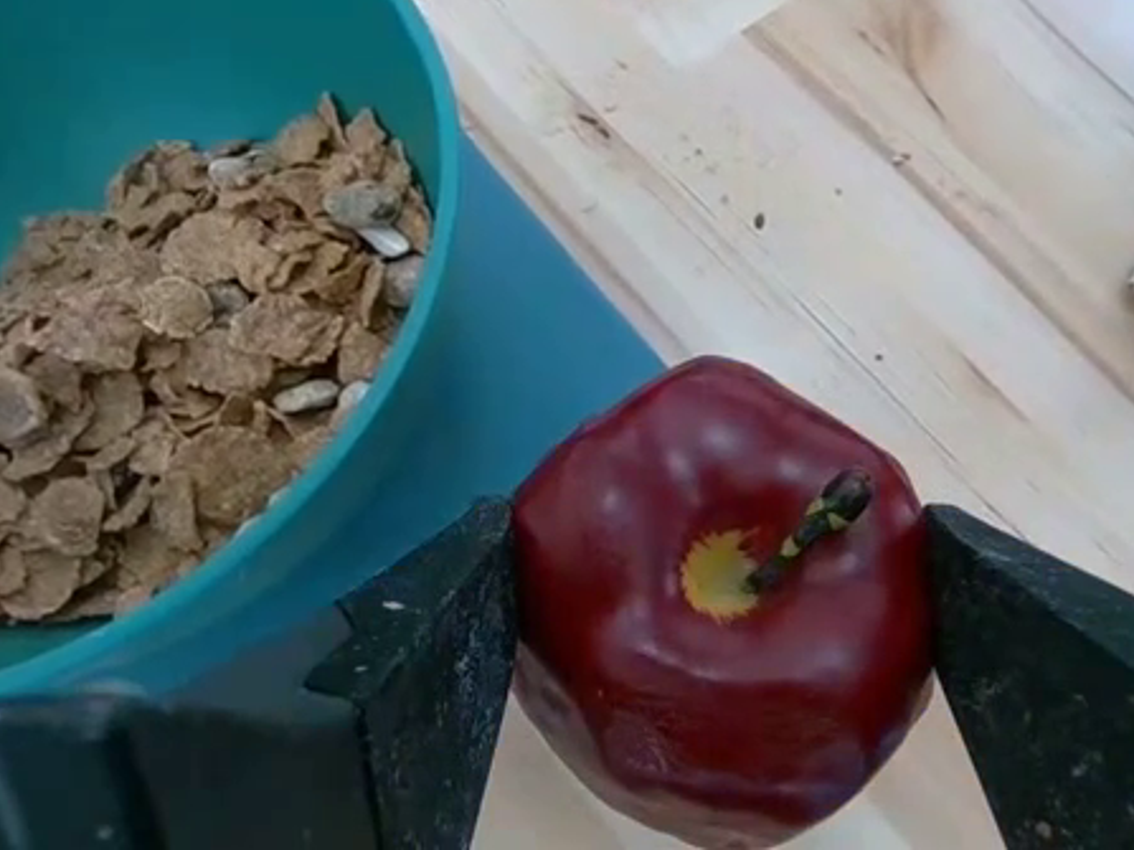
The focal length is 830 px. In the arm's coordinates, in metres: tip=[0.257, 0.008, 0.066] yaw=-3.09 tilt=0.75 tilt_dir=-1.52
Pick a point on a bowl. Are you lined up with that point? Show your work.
Bowl: at (36, 52)
Going straight down, the gripper lands at: (729, 542)
Error right in the image ≈ -0.140 m
Error up in the image ≈ 0.110 m
Image right, in the arm's axes = (cos(yaw), sin(yaw)) = (cos(-3.09), sin(-3.09)) = (-0.999, -0.052)
Image up, in the arm's axes = (-sin(yaw), cos(yaw)) = (0.052, -0.999)
Move = error right · image right + error up · image up = -0.140 · (-0.999, -0.052) + 0.110 · (0.052, -0.999) = (0.146, -0.103) m
New position = tip + move = (0.257, 0.008) + (0.146, -0.103) = (0.403, -0.095) m
Length of the move = √(0.146² + (-0.103)²) = 0.179 m
Lined up (within 0.02 m)? 0.179 ≥ 0.02, so no
